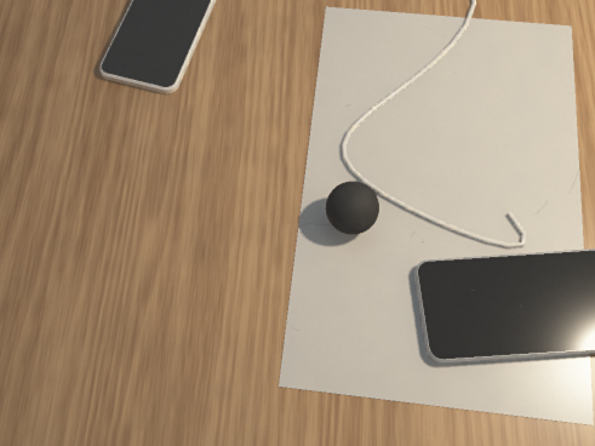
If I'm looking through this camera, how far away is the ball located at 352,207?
Estimated at 0.570 metres.
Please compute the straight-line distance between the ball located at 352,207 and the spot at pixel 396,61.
I'd say 0.167 metres.
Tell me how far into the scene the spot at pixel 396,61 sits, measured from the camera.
0.670 metres, roughly.
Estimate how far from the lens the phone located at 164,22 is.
It's roughly 0.679 metres from the lens.
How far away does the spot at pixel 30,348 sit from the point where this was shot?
Close to 0.567 metres.
